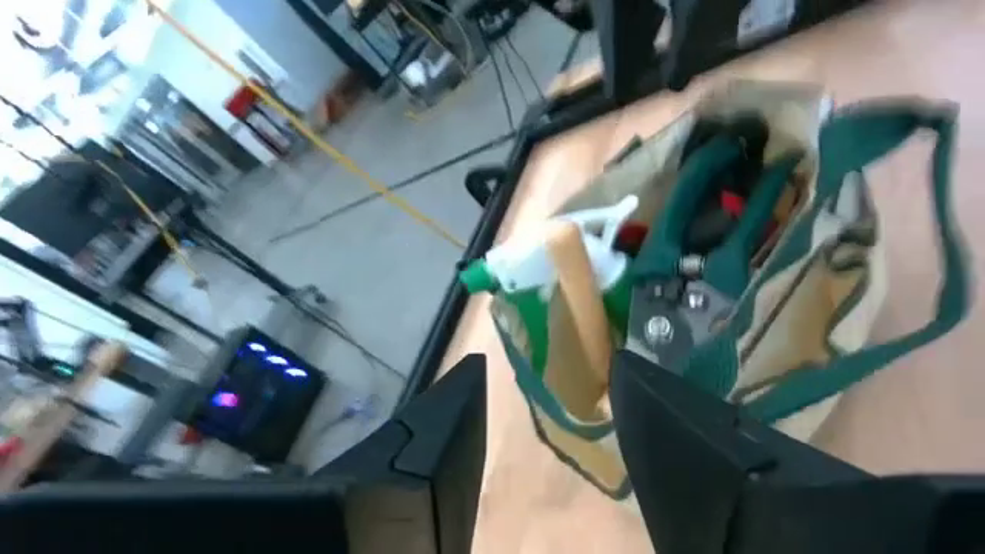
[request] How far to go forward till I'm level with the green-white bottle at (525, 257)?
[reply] 5.7 in
